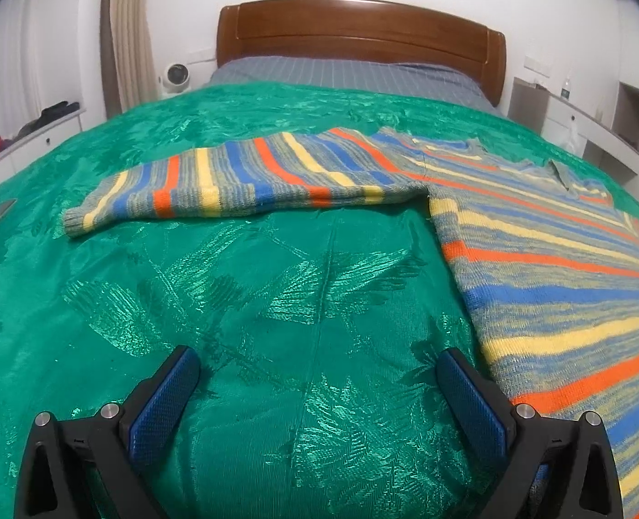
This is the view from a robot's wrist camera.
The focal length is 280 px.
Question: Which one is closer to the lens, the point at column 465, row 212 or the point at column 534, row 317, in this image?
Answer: the point at column 534, row 317

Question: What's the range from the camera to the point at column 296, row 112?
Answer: approximately 0.389 metres

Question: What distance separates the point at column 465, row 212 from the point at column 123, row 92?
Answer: approximately 2.282 metres

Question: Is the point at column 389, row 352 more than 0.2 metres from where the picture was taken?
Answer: no

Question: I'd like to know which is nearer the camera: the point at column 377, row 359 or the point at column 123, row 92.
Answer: the point at column 377, row 359

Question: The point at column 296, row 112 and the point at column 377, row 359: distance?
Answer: approximately 0.403 metres

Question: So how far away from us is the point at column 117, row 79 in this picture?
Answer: approximately 1.300 metres

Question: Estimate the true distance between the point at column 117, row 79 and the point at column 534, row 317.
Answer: approximately 2.354 metres

